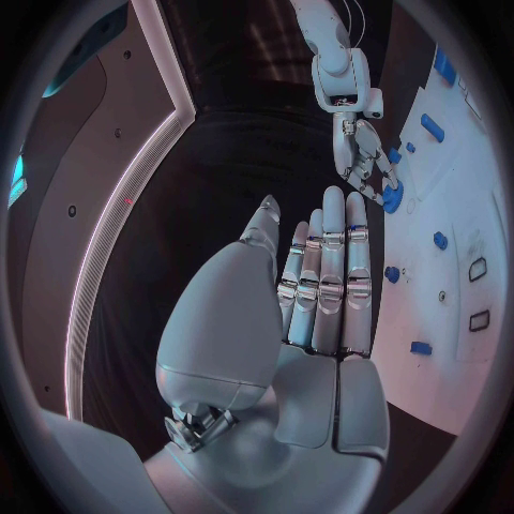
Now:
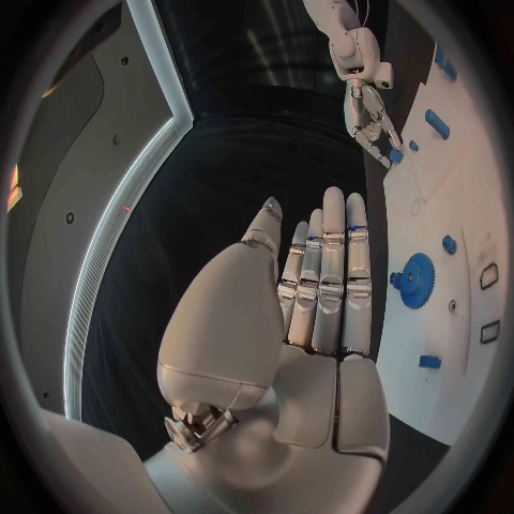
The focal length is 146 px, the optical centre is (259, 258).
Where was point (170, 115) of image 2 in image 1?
[173, 108]
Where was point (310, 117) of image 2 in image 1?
[312, 113]
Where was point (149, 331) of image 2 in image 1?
[150, 323]
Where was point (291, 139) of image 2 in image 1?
[293, 135]
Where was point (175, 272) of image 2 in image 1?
[176, 264]
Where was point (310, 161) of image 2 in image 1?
[311, 157]
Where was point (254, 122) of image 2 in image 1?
[256, 117]
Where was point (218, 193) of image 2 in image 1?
[220, 187]
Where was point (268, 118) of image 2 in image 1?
[270, 113]
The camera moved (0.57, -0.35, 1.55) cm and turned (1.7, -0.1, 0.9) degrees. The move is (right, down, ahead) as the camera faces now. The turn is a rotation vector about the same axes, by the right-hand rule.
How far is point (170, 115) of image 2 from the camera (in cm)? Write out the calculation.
Match in image 1: (173, 108)
Lens distortion: too large to triangulate
Depth by eye ≈ 98.3 cm
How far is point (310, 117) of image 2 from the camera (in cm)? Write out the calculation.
Match in image 1: (312, 113)
Lens distortion: too large to triangulate
Depth by eye ≈ 96.4 cm
